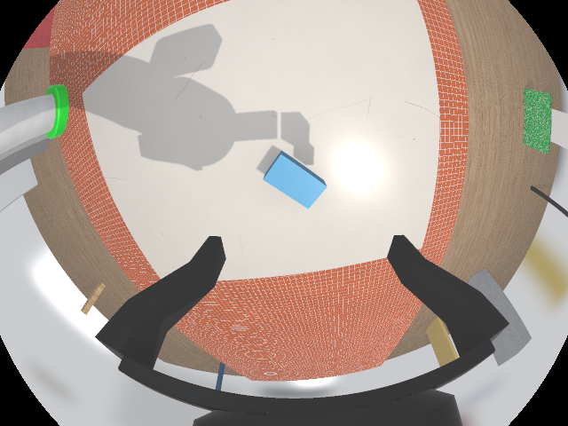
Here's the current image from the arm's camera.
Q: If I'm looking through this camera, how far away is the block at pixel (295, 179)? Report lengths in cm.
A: 16.9 cm
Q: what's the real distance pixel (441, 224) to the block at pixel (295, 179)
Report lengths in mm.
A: 228 mm
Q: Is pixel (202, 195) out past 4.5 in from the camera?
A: yes
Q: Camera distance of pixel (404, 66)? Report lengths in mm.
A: 124 mm
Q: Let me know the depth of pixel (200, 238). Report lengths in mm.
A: 226 mm
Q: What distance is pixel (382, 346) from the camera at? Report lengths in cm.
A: 43.4 cm
